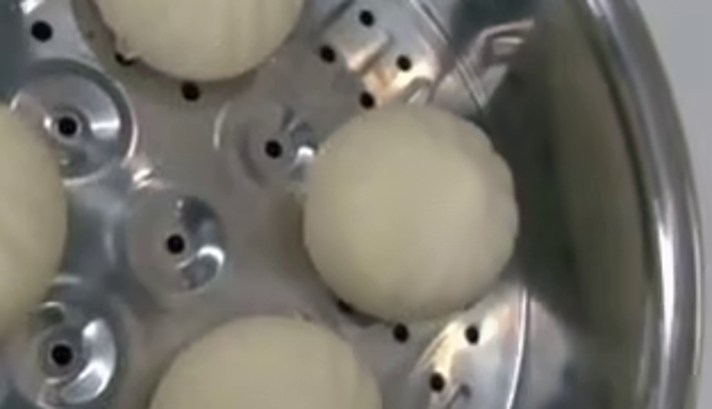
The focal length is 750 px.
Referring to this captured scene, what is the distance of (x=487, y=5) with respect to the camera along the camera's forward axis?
28.5 centimetres

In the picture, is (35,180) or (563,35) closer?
(35,180)

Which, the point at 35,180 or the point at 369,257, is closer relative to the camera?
the point at 35,180

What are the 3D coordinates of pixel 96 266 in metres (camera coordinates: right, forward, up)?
(-0.081, 0.227, -0.019)

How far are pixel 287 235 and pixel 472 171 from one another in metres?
0.07

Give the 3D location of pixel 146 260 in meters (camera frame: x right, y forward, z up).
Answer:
(-0.067, 0.235, -0.018)

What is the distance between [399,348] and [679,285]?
0.09 metres

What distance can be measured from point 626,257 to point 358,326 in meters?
0.09

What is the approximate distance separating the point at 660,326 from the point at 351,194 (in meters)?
0.10

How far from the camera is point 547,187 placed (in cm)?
27.5

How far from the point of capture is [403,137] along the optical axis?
233 millimetres

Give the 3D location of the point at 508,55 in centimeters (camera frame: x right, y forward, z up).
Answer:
(5.3, 28.5, 5.2)

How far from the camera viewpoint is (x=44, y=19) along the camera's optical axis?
0.790ft

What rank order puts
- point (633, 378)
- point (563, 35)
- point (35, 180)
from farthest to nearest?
point (563, 35), point (633, 378), point (35, 180)

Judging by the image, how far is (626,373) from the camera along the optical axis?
241 mm

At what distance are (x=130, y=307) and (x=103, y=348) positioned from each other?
16mm

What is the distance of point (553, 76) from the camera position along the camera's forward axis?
276 mm

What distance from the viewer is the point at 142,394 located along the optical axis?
0.730ft

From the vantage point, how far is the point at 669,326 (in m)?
0.24

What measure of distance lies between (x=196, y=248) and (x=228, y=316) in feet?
0.08

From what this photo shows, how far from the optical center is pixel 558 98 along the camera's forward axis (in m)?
0.28

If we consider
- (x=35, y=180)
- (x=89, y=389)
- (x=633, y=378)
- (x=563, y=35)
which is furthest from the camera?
(x=563, y=35)
